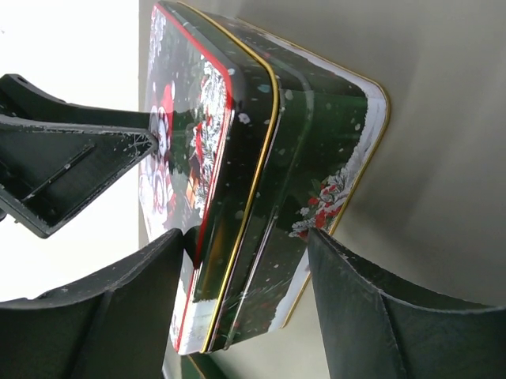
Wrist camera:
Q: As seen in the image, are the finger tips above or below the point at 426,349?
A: Above
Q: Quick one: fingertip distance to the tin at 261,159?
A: Roughly 2.3 in
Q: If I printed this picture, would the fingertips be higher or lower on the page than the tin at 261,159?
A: Lower
